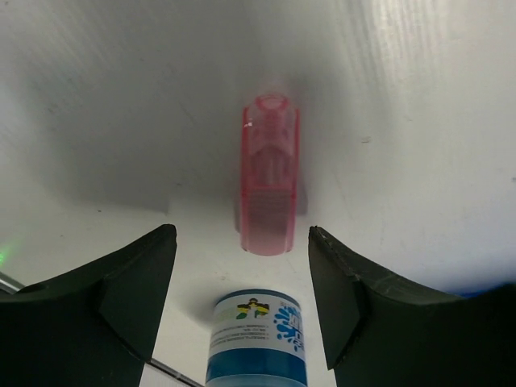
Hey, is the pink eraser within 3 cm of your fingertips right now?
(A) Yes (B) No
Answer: B
